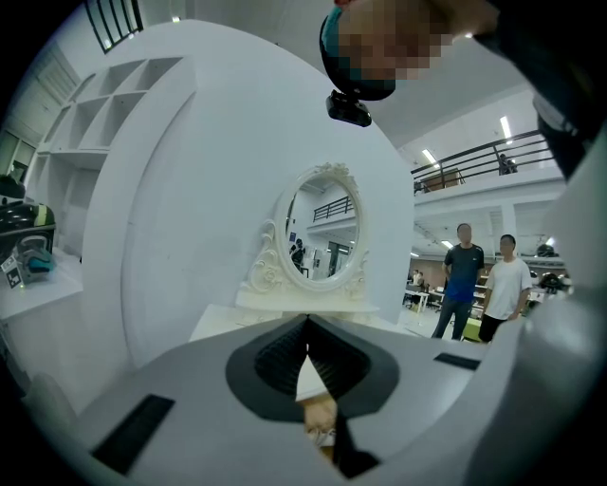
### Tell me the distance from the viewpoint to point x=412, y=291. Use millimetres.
4120 millimetres from the camera.

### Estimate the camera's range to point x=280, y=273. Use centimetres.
That's 62.5 centimetres.

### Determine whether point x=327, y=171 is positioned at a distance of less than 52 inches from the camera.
Yes

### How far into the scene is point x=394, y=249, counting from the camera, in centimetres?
Somewhere near 97.0 centimetres.

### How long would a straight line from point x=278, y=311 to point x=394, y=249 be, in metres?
I get 0.933 metres.

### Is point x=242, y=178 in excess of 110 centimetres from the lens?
No

